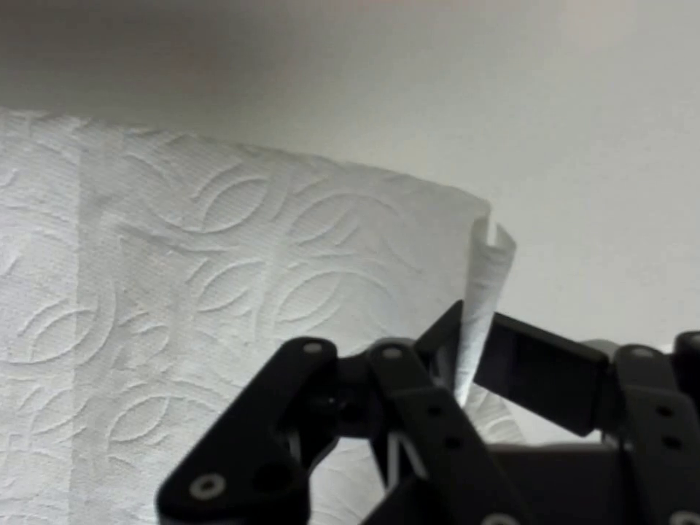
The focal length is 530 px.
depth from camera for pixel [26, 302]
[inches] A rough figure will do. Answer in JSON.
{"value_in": 8}

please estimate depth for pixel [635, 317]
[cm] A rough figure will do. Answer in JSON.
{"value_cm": 23}

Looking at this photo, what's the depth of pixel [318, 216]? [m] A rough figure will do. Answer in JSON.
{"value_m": 0.19}

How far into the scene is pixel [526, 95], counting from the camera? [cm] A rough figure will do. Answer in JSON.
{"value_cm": 19}

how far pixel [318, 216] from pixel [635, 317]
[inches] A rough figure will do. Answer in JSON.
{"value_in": 6}

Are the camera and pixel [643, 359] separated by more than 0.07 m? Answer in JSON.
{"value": true}

